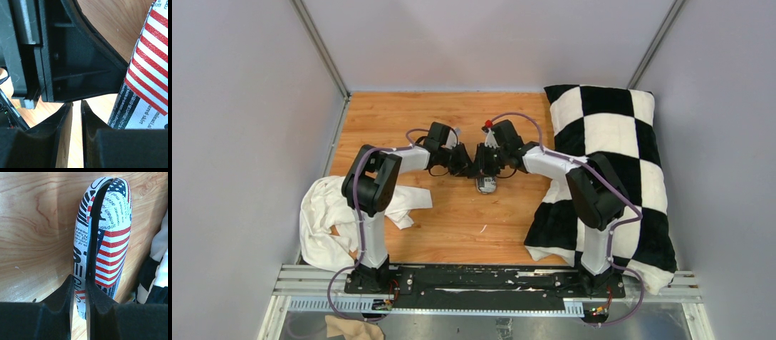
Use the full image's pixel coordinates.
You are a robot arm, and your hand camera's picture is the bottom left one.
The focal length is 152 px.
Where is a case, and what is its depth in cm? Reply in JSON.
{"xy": [113, 249], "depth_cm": 10.5}
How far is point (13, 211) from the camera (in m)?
0.093
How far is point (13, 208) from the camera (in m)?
0.093
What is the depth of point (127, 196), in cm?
10.2
